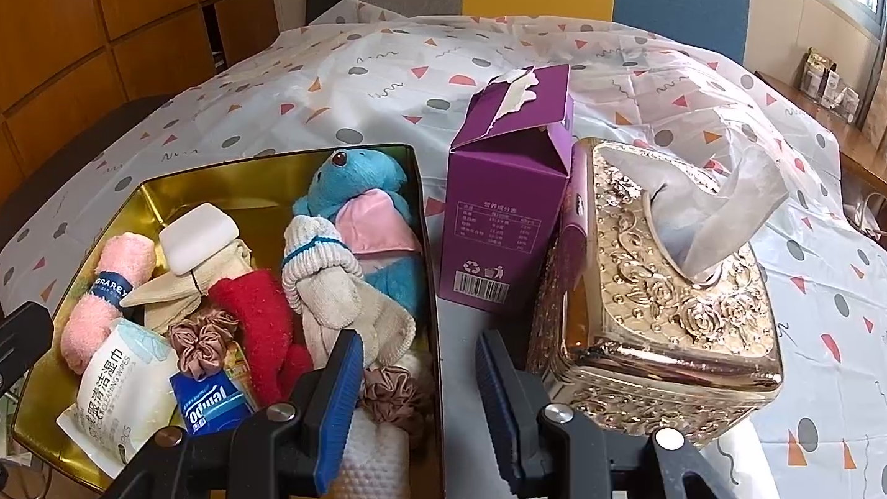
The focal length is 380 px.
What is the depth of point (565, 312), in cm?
14.8
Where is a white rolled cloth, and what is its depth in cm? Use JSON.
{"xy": [374, 481], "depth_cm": 13.6}
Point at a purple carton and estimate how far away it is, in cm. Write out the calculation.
Pixel: (508, 202)
Endpoints: (446, 183), (564, 192)
Apparent span = sqrt((564 - 446)^2 + (192 - 183)^2) = 118 px
True span ≈ 5.9 cm
Depth = focal length * true span / apparent span = 380 * 5.9 / 118 = 19.0 cm
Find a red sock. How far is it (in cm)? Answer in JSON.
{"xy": [259, 326], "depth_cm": 19.3}
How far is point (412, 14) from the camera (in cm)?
90.6
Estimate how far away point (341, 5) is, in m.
0.95
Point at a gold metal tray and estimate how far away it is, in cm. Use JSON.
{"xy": [168, 193], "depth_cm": 32.1}
